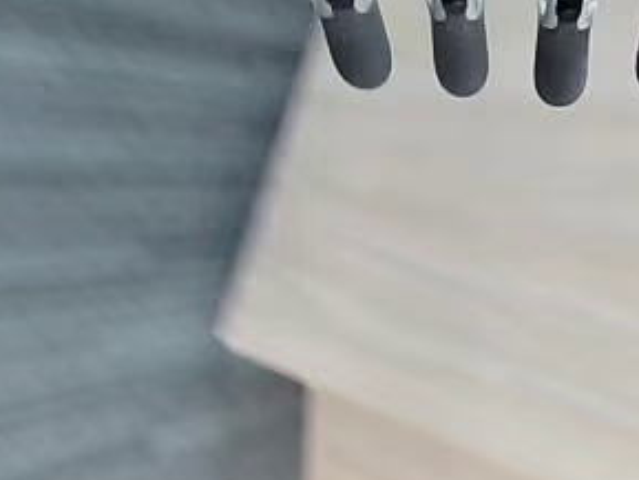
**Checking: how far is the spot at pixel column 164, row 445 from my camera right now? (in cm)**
Approximately 92.4 cm.

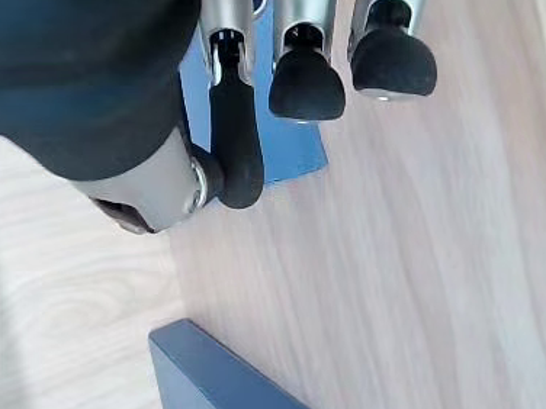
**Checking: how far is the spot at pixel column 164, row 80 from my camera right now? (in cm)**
Approximately 6.5 cm.

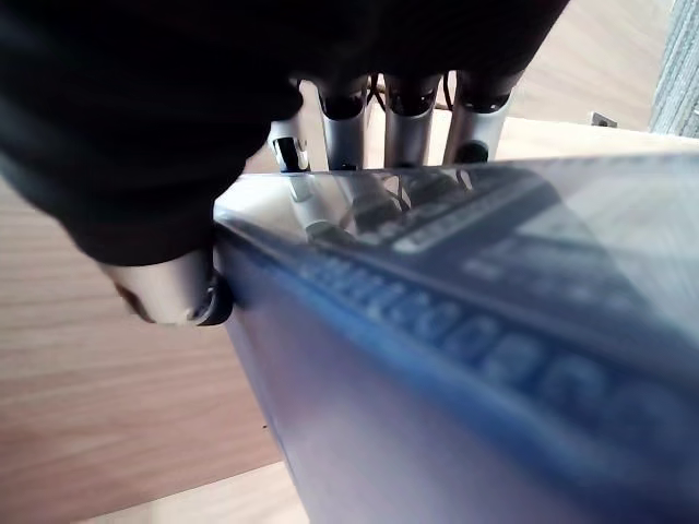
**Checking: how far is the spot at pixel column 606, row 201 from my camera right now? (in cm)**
Approximately 6.7 cm.

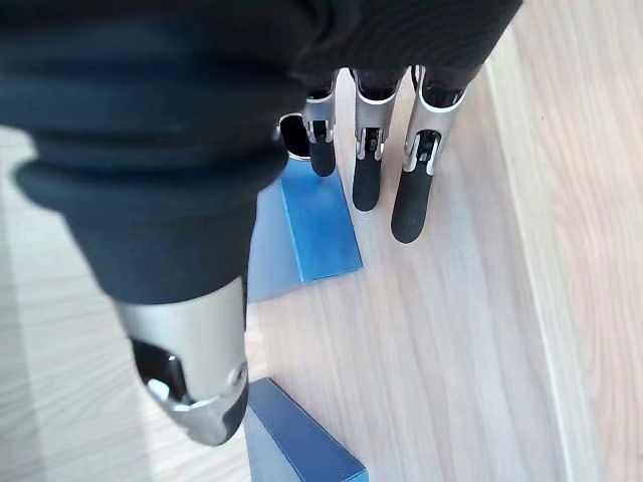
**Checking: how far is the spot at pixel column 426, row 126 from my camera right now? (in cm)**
Approximately 10.9 cm.

